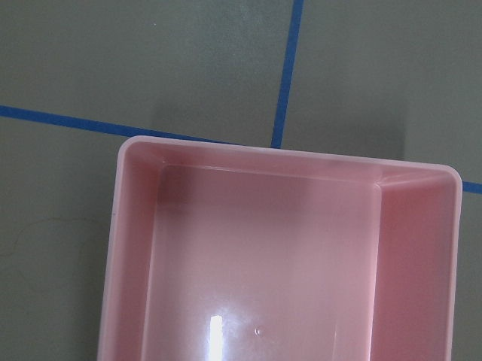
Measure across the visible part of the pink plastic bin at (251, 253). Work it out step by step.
Real size ≈ 24.6 cm
Opposite edges: (109, 247), (454, 271)
Size in pixels = √((454 - 109)² + (271 - 247)²) = 346 px
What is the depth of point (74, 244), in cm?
33.3
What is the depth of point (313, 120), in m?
0.35
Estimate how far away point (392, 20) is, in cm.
36.0
